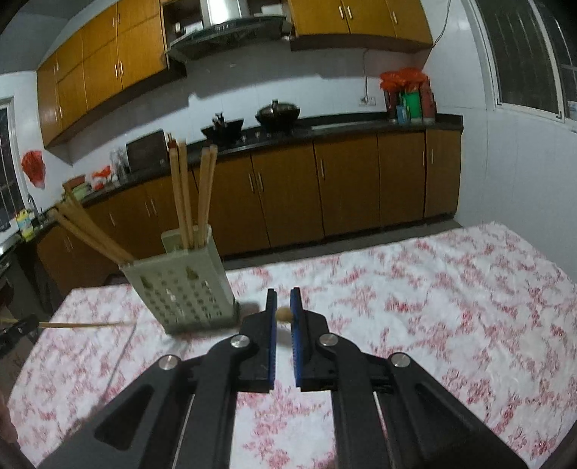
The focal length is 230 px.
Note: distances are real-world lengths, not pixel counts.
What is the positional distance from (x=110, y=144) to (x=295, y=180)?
1876 millimetres

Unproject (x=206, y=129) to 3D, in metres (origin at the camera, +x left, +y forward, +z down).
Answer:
(0.554, 1.408, -0.718)

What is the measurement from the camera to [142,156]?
1697 millimetres

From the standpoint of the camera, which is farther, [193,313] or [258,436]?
[193,313]

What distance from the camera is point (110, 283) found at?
1620 millimetres

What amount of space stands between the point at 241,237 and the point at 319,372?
154.3 centimetres

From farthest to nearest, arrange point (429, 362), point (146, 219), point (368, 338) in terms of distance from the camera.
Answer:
point (146, 219), point (368, 338), point (429, 362)

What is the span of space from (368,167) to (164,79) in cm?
169.4

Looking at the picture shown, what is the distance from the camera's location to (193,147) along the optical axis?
1761mm

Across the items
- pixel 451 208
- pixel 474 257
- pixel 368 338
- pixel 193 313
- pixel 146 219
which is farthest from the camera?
pixel 451 208

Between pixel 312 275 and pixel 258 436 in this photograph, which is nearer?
pixel 258 436

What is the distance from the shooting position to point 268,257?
1.634 metres

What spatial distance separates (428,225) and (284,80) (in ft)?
5.383

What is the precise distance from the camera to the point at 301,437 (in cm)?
16.8

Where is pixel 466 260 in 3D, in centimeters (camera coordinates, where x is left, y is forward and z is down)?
(-34.7, 35.3, 4.8)

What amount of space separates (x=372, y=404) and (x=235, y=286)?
381 millimetres

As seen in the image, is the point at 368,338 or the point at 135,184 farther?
the point at 135,184

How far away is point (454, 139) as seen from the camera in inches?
50.98

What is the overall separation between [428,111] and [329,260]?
72.43 inches

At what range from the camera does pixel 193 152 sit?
65.98 inches

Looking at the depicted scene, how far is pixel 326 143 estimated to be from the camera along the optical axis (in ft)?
4.310

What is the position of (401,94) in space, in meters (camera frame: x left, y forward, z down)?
(-0.939, 1.508, -1.160)

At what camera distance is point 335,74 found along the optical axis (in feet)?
5.161
